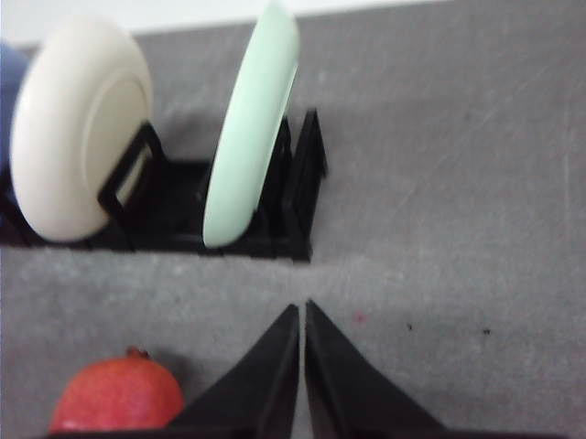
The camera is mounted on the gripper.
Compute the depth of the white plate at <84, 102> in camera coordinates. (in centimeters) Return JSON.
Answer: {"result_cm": 30.9}
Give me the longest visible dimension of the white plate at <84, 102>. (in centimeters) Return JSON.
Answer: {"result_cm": 17.2}
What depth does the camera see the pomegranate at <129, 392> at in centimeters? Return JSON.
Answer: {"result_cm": 24.5}
